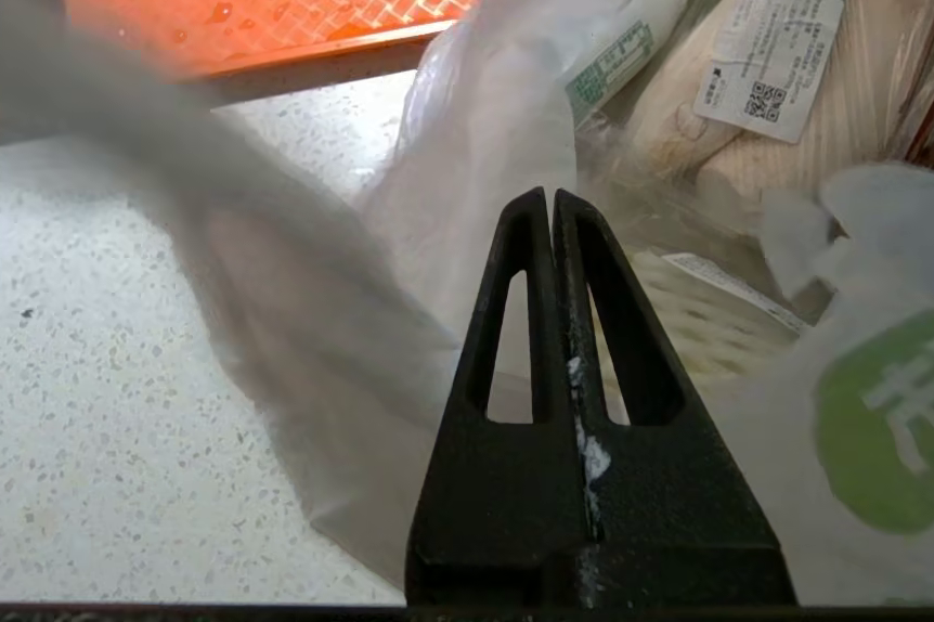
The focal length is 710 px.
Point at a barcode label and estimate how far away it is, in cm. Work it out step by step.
Pixel: (774, 43)
Endpoints: (716, 40), (824, 71)
Apparent size = √((824 - 716)² + (71 - 40)²) = 112 px
Real size ≈ 4.1 cm
Depth = focal length × real size / apparent size = 710 × 4.1 / 112 = 26.0 cm
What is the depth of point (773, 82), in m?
0.26
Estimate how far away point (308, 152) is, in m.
0.33
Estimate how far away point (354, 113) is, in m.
0.33
